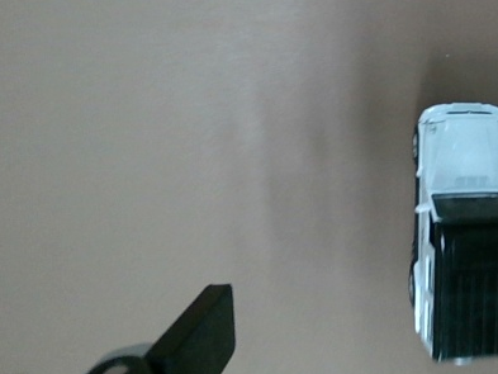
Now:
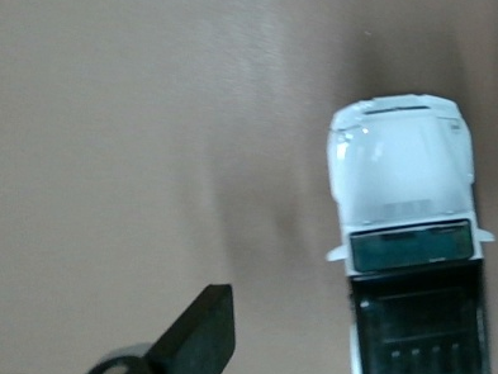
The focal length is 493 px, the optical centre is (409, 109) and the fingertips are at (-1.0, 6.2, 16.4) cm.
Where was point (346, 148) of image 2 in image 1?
[432, 136]
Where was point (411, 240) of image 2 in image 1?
[473, 202]
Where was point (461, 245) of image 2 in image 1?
out of view
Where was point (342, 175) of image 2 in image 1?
[429, 154]
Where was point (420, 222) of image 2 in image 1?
[480, 191]
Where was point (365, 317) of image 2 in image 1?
[441, 250]
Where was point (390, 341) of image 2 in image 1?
[457, 268]
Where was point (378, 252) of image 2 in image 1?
[452, 208]
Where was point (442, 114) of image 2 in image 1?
out of view
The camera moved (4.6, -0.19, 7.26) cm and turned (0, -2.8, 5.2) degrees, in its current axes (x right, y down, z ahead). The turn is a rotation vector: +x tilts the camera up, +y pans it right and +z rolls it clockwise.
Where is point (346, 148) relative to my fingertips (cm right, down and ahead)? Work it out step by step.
In image 1: (432, 136)
Lens distortion: small
With the camera's turn undone = (432, 136) rotated by (0, 2.8, -5.2) degrees = (459, 133)
Shift in x = 459 - 346 = 113 px
Pixels from centre = 459 - 409 = 50 px
Depth = (focal length * move right - pixels from centre * move ahead) / shift = (493 * 4.6 - 50 * 7.26) / 113 = (2267.8 - 363) / 113 = 1904.8 / 113 = 16.9 cm
Right of the camera = (x - centre x) * depth / focal length = (346 - 409) * 16.9 / 493 = -2.2 cm
Down from the camera = (y - centre y) * depth / focal length = (148 - 109) * 16.9 / 493 = 1.3 cm
Offset = (right, down, depth) - fingertips = (-2.2, 1.3, 16.9) - (-1.0, 6.2, 16.4) = (-1.2, -4.9, 0.5) cm
Would closing now pinch that exact spot? no
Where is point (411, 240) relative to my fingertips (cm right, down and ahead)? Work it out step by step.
In image 1: (473, 202)
Lens distortion: small
With the camera's turn undone = (473, 202) rotated by (0, 2.8, -5.2) degrees = (506, 195)
Shift in x = 506 - 411 = 95 px
Pixels from centre = 506 - 409 = 97 px
Depth = (focal length * move right - pixels from centre * move ahead) / shift = (493 * 4.6 - 97 * 7.26) / 95 = (2267.8 - 704.22) / 95 = 1563.58 / 95 = 16.5 cm
Right of the camera = (x - centre x) * depth / focal length = (411 - 409) * 16.5 / 493 = 0.1 cm
Down from the camera = (y - centre y) * depth / focal length = (240 - 109) * 16.5 / 493 = 4.4 cm
Offset = (right, down, depth) - fingertips = (0.1, 4.4, 16.5) - (-1.0, 6.2, 16.4) = (1.1, -1.8, 0.1) cm
Would closing now pinch that exact spot? maybe
